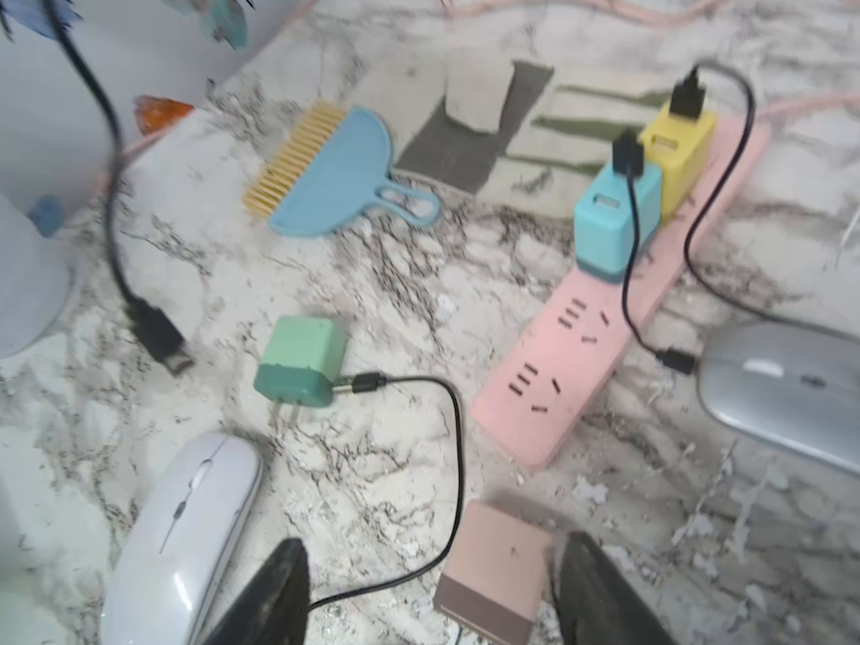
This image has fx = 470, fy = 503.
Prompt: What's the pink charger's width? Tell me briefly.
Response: Something like 4.1 centimetres.

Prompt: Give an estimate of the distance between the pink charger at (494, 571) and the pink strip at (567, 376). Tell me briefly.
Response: About 8.8 centimetres.

